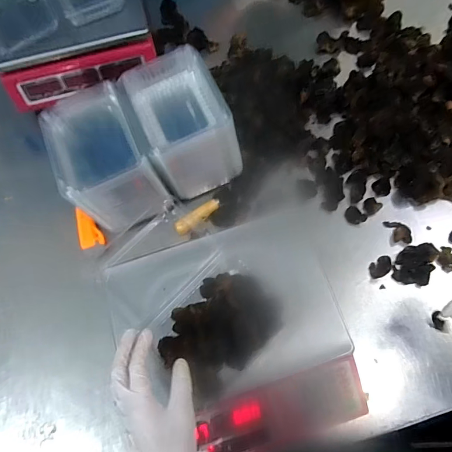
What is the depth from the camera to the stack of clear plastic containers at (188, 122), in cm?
60.8
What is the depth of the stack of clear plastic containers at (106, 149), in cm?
59.7
